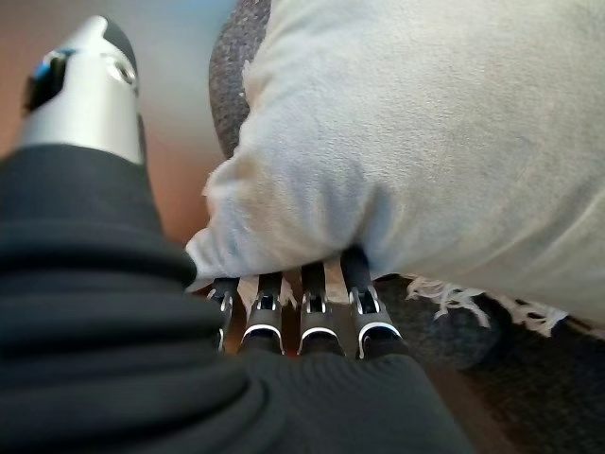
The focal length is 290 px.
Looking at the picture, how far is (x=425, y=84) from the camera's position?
10.8cm

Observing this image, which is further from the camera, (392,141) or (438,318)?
(438,318)

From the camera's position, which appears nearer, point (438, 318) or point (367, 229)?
point (367, 229)

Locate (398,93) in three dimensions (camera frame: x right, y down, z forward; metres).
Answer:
(0.044, -0.043, 0.110)

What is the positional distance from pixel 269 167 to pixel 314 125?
2.3cm

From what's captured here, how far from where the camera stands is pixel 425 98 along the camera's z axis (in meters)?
0.109

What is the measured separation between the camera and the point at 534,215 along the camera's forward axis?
0.386 feet

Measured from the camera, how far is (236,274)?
0.126 meters

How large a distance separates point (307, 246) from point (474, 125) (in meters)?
0.076

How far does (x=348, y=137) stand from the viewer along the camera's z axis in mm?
111

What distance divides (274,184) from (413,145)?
5.5 centimetres

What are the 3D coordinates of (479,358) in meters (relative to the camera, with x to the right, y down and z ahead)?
(0.202, 0.150, 0.303)

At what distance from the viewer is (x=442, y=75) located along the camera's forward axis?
10.7 centimetres

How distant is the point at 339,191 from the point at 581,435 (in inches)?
12.16

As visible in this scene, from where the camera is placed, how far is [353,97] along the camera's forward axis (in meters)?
0.111

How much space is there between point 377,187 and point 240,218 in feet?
0.181

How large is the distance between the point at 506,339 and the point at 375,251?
0.897 feet

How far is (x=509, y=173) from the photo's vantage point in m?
0.112

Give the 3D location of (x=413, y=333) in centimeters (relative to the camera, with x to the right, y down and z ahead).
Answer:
(12.8, 11.8, 28.5)

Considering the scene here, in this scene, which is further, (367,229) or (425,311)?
(425,311)

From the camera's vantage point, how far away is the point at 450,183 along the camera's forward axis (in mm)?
115
